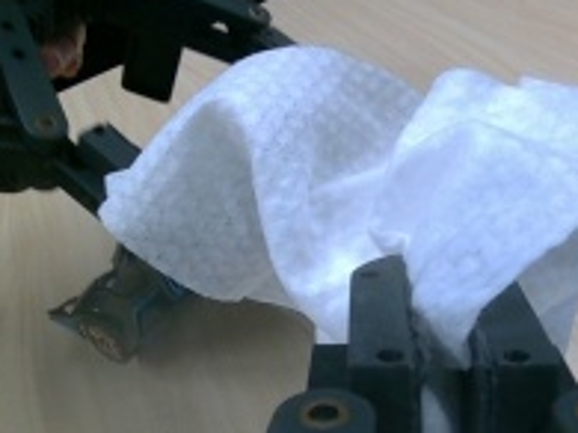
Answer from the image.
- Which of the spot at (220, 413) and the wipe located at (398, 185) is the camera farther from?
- The spot at (220, 413).
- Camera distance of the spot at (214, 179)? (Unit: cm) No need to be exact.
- About 12 cm from the camera.
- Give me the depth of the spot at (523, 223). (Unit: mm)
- 91 mm.
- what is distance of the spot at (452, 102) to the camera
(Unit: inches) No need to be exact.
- It's 4 in away.
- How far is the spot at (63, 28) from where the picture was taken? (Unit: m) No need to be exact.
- Looks like 0.21 m.
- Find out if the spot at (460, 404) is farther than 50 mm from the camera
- yes
